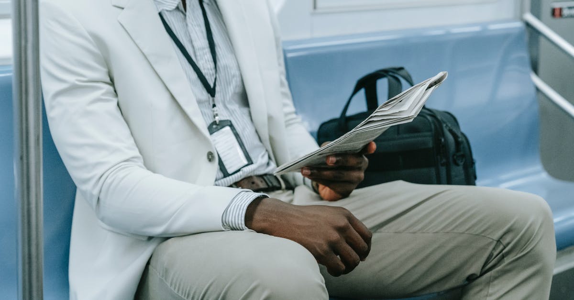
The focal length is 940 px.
Looking at the black briefcase and the folded newspaper, the camera sits closer to the folded newspaper.
